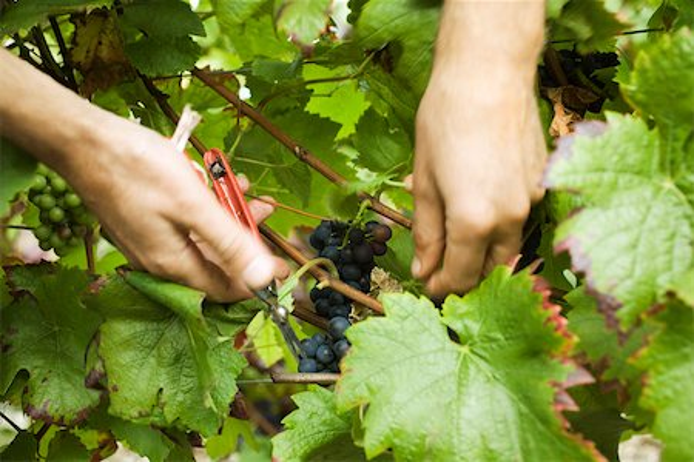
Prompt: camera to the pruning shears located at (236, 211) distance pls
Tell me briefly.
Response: I'd estimate 901 mm.

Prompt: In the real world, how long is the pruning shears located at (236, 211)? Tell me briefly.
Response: Best guess, 180 mm.

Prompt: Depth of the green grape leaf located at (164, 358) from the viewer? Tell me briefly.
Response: Around 926 mm.

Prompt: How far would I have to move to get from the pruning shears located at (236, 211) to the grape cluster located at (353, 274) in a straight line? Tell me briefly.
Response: approx 98 mm

